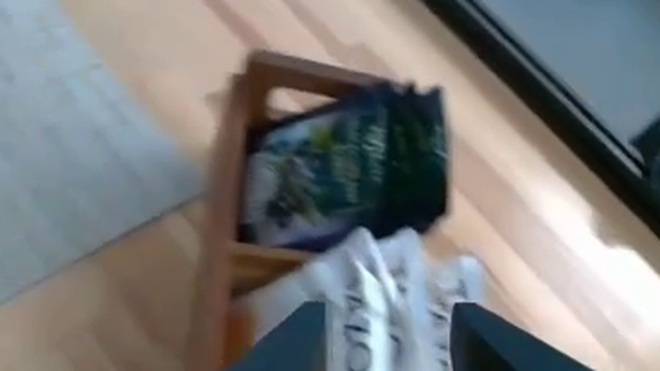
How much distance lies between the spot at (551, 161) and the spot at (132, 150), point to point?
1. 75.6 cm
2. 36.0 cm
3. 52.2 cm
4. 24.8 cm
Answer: 4
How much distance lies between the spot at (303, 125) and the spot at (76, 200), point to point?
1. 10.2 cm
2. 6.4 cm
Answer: 1
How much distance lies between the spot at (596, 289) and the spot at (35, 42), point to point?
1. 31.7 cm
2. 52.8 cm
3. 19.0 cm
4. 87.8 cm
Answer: 1
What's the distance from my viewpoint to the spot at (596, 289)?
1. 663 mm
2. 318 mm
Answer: 2
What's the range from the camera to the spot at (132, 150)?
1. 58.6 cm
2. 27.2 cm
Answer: 2
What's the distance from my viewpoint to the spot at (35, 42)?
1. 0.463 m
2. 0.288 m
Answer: 2
